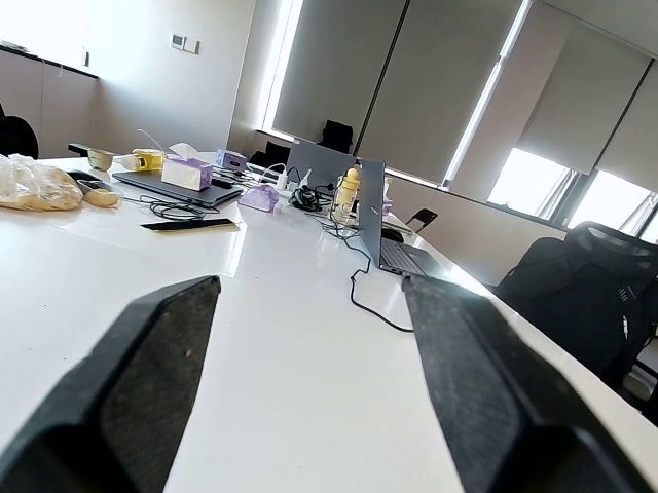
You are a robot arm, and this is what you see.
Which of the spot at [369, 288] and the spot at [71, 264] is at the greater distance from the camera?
spot at [369, 288]
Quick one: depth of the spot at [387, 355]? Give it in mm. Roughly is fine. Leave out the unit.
392
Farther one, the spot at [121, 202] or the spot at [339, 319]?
spot at [121, 202]
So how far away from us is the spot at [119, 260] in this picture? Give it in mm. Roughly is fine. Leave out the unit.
409
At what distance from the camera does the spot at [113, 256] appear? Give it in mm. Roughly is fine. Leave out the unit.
412
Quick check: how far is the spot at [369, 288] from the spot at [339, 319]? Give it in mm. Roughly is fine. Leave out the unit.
170
